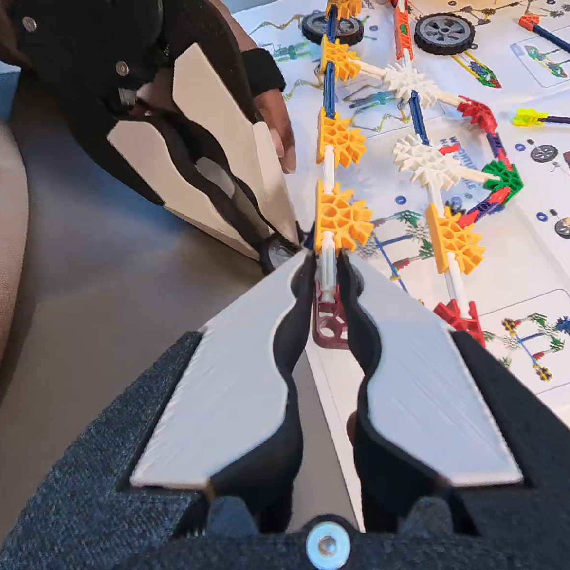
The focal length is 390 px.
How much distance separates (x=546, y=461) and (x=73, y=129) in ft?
0.77

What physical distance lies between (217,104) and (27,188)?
0.533 ft

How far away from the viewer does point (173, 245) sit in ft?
0.81

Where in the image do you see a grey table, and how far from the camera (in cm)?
(108, 280), 24.4 cm

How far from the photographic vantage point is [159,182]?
209mm

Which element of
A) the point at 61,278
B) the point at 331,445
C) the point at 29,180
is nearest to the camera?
the point at 331,445

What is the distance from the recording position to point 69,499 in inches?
2.55

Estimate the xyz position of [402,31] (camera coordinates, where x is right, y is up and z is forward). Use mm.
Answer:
(81, 170, 257)

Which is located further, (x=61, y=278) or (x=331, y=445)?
(x=61, y=278)

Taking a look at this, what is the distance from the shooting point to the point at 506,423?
6.7 centimetres

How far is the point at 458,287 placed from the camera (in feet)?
0.49

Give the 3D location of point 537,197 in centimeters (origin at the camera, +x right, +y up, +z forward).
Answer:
(15.3, 5.2, 21.8)

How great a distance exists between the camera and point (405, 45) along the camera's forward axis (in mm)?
249

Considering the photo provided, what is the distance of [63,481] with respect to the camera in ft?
0.22

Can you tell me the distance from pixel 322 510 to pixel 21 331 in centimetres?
18.9

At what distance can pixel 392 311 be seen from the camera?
0.325 ft

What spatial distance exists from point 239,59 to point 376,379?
0.526 feet

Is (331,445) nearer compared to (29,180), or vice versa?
(331,445)
